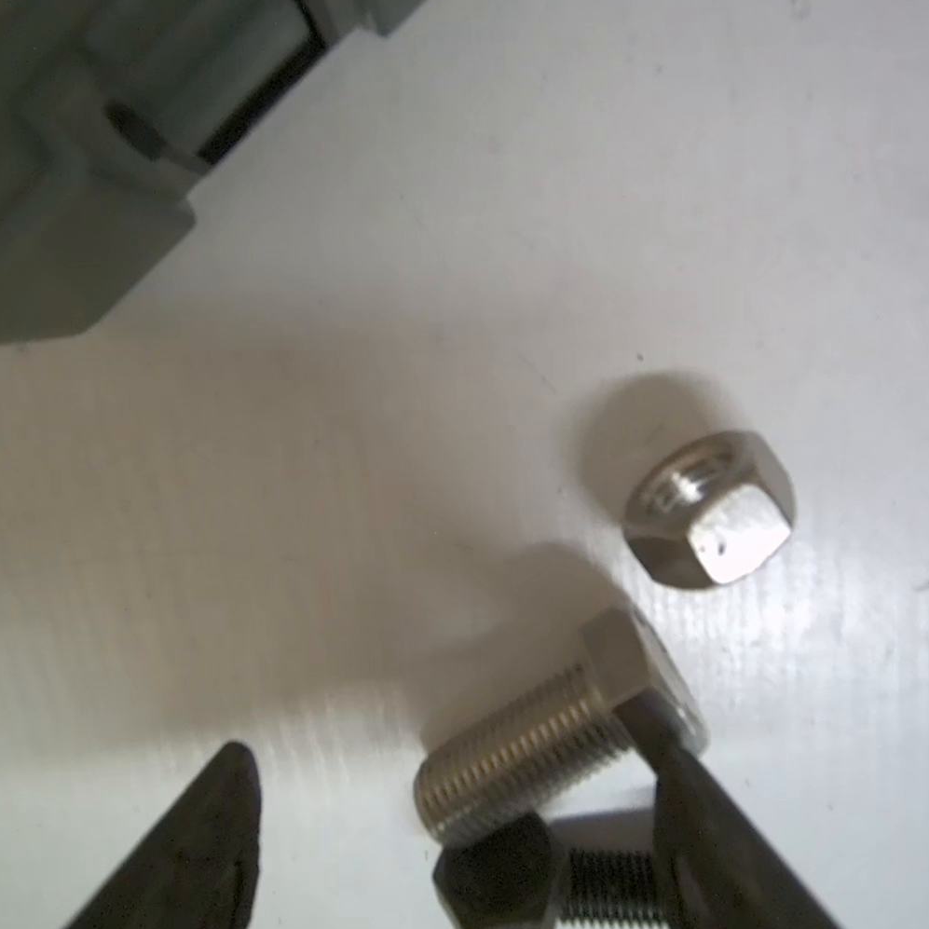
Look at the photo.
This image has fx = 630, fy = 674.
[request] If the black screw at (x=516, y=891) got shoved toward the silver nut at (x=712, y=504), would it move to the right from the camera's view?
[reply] yes
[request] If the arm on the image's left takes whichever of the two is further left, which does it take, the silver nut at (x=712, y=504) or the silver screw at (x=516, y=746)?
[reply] the silver screw
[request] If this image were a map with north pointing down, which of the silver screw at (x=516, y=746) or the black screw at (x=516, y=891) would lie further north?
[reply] the black screw
